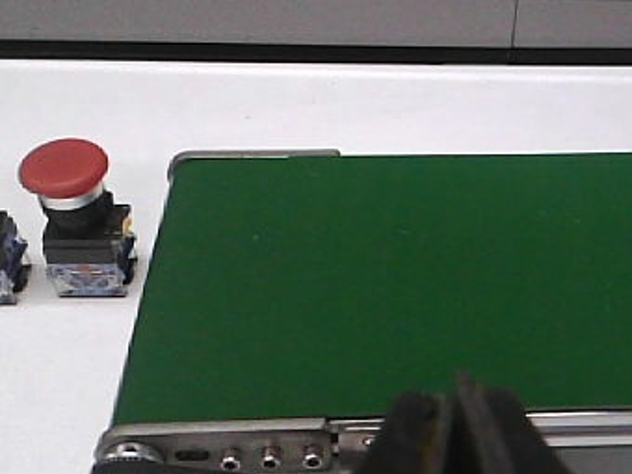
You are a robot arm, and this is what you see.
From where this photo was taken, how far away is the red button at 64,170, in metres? around 0.414 m
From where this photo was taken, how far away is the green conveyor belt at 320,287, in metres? around 0.373 m
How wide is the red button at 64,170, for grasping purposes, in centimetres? around 3.8 cm
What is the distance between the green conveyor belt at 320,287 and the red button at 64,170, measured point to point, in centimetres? around 13.7 cm
